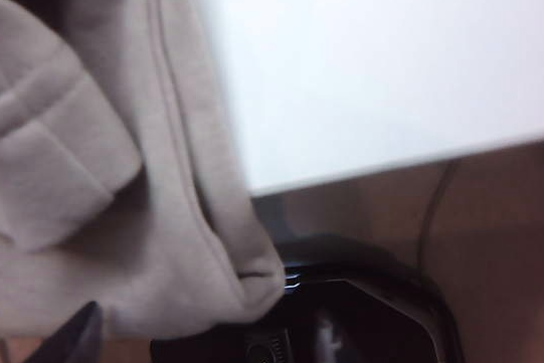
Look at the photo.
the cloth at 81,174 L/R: Left.
